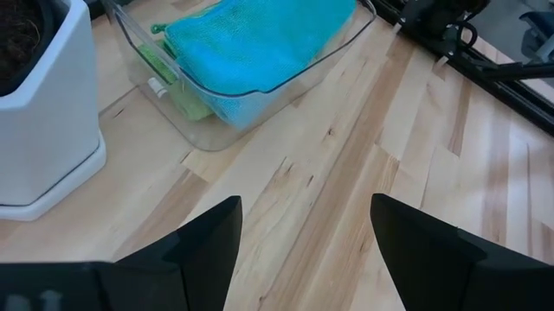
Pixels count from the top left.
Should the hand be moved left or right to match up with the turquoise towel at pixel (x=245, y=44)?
Pretty sure it's left.
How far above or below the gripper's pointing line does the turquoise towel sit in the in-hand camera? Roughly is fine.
Should be 0.07 metres up.
